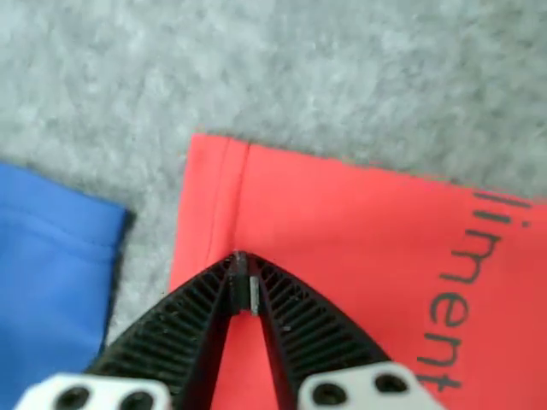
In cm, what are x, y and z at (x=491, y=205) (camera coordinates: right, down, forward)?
(6.9, 0.2, 11.9)

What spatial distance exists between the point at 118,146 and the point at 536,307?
140 millimetres

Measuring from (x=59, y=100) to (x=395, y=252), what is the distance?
115mm

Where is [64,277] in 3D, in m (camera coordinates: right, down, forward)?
(-0.063, 0.024, 0.123)

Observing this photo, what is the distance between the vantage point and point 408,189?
119 mm

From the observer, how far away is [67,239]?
120 millimetres

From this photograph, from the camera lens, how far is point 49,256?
122mm

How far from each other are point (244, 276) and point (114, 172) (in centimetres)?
5.3

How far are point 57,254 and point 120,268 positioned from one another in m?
0.02

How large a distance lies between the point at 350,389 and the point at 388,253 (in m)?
0.06

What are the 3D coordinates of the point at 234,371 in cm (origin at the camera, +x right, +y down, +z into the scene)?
(-1.0, 5.7, 12.9)

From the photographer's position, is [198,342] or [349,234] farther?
[349,234]

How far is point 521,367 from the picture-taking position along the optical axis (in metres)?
0.12

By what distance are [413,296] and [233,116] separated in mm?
79

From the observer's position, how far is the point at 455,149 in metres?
0.12

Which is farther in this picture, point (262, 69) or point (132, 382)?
point (262, 69)

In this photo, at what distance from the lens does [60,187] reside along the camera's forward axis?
0.388 ft

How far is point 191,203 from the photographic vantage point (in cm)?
12.3

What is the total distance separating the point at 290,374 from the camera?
81mm

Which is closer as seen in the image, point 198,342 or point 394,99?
point 198,342

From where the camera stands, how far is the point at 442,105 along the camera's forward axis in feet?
0.39
